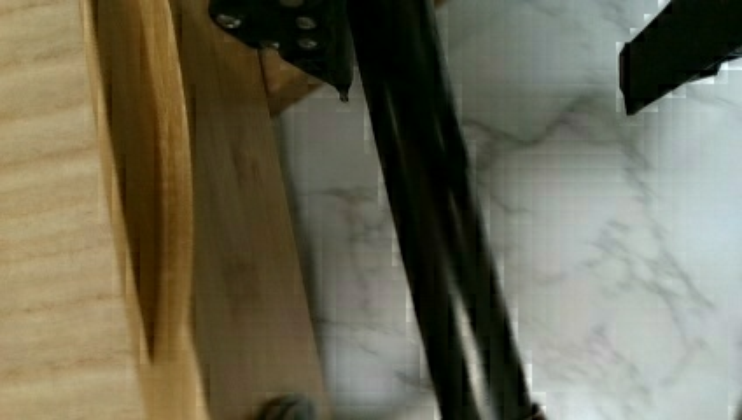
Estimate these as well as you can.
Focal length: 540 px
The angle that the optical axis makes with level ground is 81 deg.
